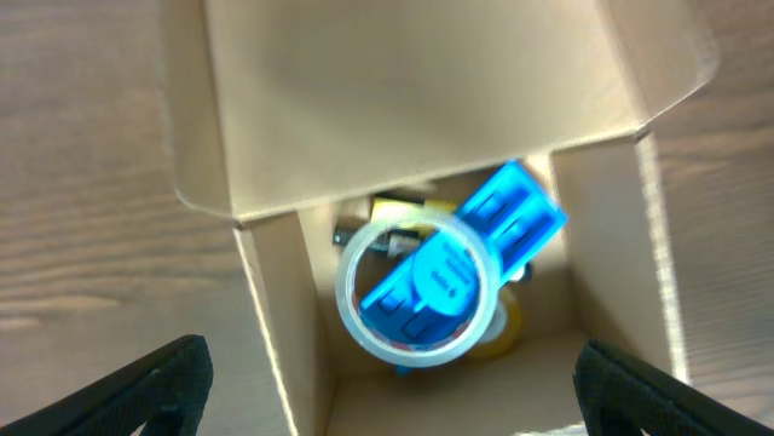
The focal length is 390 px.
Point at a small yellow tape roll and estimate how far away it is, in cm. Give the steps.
Location: (501, 334)
Endpoints: (485, 358), (516, 299)
Span in pixels = √((516 - 485)² + (358 - 299)²) = 67 px
Real span ≈ 4.5 cm
Distance from the camera = focal length × real span / span in pixels = 390 × 4.5 / 67 = 26.2 cm
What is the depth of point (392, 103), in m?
0.183
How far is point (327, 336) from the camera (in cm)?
28.3
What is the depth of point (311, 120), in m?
0.184
